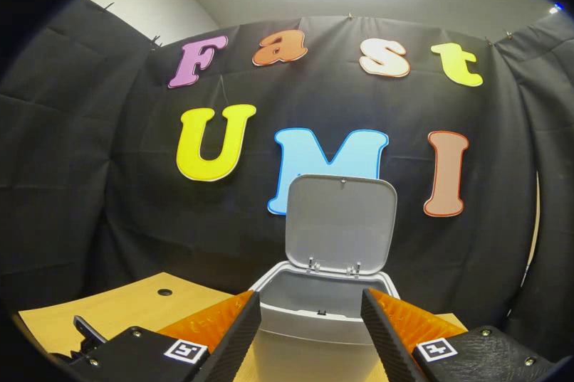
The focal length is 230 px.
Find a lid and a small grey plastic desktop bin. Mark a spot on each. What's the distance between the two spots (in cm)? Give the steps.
Lid: pixel (341, 206), depth ≈ 39.3 cm
Small grey plastic desktop bin: pixel (338, 237), depth ≈ 40.3 cm
Difference in the image plane ≈ 6.4 cm
Depth difference = 40.3 - 39.3 = 1.0 cm
Total distance = sqrt(difference in the image plane^2 + depth difference^2) = sqrt(6.4^2 + 1.0^2) = 6.5 cm
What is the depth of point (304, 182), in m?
0.398
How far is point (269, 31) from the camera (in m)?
0.750
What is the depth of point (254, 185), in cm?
68.6
